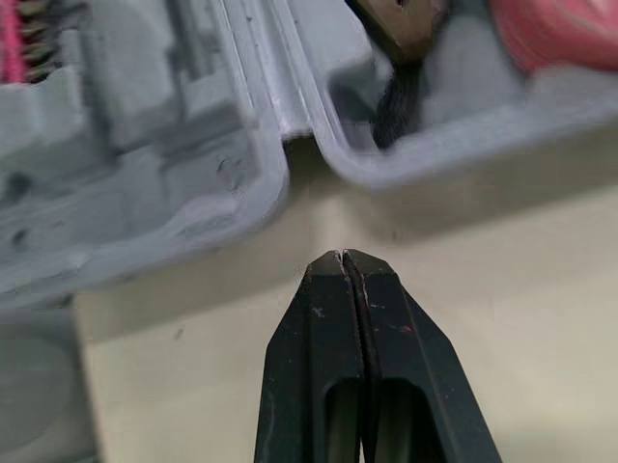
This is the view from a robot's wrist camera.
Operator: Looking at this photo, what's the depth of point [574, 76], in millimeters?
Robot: It's roughly 85 millimeters from the lens.
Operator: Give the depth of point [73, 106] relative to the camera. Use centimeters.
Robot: It's about 11.1 centimeters away.
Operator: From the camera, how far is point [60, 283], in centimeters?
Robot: It's roughly 9.7 centimeters from the lens.
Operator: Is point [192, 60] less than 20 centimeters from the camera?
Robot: Yes.
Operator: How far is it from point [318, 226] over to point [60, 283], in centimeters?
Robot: I'd say 6.9 centimeters.
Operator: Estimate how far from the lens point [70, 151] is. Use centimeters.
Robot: That's 11.0 centimeters.
